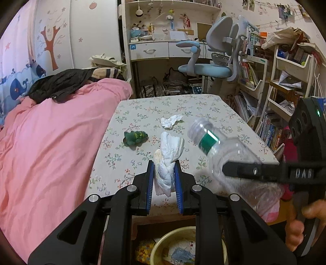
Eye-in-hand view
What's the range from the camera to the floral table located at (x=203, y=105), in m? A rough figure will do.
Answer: 0.52 meters
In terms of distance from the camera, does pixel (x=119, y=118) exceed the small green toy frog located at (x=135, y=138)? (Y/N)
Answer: Y
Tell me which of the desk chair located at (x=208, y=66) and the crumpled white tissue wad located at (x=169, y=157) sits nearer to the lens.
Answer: The crumpled white tissue wad
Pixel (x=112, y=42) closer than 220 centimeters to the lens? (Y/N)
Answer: Y
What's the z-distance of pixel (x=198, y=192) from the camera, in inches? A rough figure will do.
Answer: 3 inches
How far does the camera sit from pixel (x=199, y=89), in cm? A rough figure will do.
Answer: 156 centimeters
